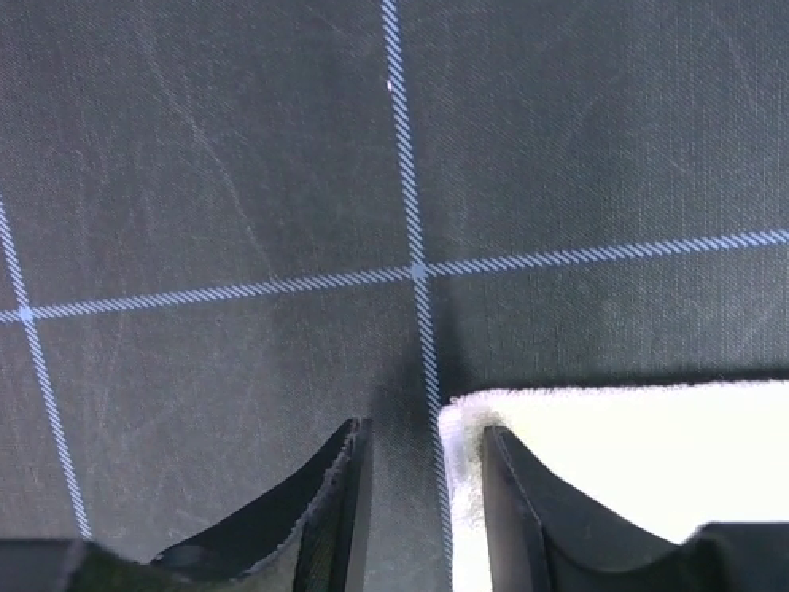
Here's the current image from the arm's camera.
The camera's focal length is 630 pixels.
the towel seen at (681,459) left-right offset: right 61 millimeters
